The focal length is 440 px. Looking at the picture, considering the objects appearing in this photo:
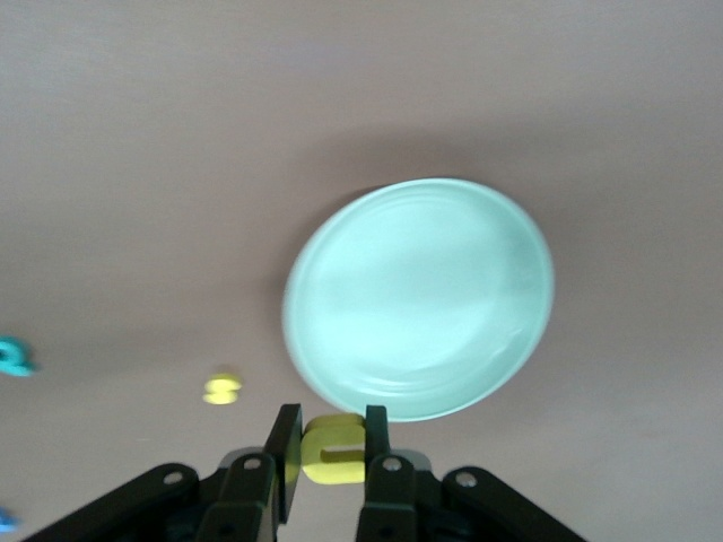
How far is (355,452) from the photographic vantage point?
153 mm

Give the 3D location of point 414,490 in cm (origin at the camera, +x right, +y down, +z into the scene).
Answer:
(1.2, 5.4, 10.7)

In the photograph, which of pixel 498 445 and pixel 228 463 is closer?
pixel 228 463

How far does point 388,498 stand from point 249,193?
0.236m

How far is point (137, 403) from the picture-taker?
1.143 ft

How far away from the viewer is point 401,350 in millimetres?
356

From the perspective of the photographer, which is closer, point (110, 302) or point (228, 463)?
point (228, 463)

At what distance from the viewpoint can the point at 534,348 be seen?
37.8 cm

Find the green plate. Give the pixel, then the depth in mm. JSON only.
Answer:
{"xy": [417, 294], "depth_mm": 338}

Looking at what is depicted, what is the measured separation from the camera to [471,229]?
0.321m

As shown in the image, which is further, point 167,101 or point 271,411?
point 271,411

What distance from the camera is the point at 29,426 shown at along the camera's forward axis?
0.343 metres

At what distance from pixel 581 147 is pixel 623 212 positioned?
0.221ft

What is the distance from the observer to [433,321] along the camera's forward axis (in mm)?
348

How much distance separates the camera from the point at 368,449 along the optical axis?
0.419ft

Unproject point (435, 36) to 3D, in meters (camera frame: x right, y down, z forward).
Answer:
(0.045, -0.148, 0.272)

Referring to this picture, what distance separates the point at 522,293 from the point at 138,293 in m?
0.286

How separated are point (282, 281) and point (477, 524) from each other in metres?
0.246
